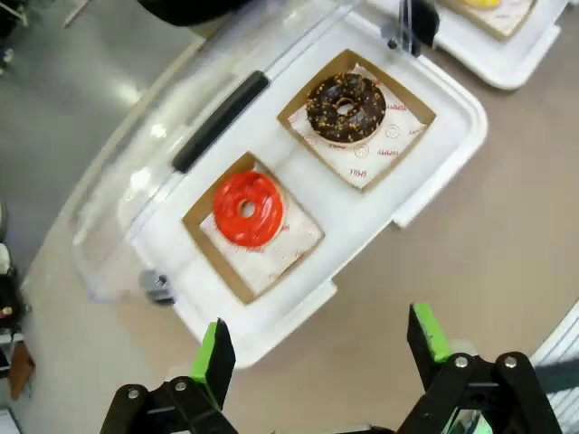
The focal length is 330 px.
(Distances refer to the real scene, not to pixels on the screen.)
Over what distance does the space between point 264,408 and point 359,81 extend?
1.407 feet

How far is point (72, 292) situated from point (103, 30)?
2046 millimetres

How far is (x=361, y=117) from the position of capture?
365mm

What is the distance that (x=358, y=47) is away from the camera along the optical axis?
0.398 m

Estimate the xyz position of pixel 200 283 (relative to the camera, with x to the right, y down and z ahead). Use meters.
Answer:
(-0.102, 0.073, 0.392)

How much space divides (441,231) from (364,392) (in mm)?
222

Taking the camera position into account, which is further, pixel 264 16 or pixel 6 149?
pixel 6 149

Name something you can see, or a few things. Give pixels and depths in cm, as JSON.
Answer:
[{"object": "red donut", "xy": [248, 209], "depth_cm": 38.0}]

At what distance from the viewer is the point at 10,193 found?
159.1cm

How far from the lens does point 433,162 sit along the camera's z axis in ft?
1.224

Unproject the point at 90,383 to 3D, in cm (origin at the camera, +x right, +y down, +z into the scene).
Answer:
(-30.5, 25.4, 41.6)

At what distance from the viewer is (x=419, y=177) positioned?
37.5 centimetres

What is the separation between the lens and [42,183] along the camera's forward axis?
1.561 meters

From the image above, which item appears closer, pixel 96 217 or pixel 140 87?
pixel 96 217

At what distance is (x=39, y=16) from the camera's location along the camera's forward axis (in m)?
1.843

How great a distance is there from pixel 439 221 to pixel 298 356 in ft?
0.789

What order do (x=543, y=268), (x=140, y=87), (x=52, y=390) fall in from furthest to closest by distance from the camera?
(x=140, y=87) → (x=52, y=390) → (x=543, y=268)

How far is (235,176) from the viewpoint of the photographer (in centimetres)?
38.3
